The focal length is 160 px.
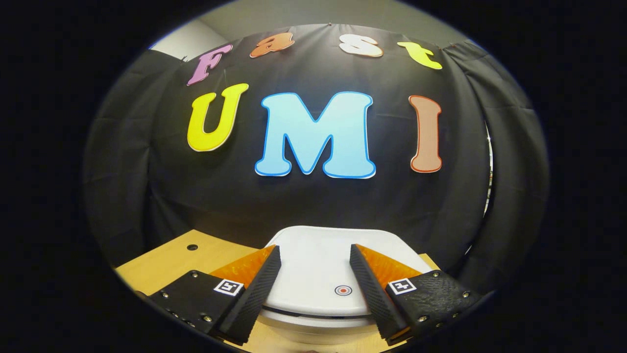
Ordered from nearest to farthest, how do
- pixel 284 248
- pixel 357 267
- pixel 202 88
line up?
pixel 357 267, pixel 284 248, pixel 202 88

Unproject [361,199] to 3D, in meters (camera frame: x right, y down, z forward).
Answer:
(0.134, 0.060, 0.445)

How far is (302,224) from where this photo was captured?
18.76 inches

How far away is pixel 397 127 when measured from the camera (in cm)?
40.0

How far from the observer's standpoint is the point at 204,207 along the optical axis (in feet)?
1.70

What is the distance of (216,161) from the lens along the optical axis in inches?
18.50

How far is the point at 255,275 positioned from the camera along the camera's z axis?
3.31 inches

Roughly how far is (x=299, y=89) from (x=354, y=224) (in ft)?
1.70

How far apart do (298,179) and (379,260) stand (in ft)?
1.18

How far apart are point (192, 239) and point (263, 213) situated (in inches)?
17.05

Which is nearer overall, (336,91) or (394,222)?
(336,91)

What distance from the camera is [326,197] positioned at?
0.45 meters

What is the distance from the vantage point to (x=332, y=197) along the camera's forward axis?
0.45 m

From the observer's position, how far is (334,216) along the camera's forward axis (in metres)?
0.46

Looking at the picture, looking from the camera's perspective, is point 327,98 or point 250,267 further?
point 327,98

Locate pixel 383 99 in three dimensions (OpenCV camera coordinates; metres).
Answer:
(0.213, -0.292, 0.392)

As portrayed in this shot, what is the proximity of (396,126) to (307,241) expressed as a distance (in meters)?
0.43

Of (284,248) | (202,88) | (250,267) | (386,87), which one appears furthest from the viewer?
(202,88)

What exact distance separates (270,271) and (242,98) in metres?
0.58

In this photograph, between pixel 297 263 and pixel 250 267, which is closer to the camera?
pixel 250 267

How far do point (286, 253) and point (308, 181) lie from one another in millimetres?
288

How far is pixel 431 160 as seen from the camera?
0.41 metres

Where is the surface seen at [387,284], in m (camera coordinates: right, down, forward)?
(0.043, 0.069, 0.066)
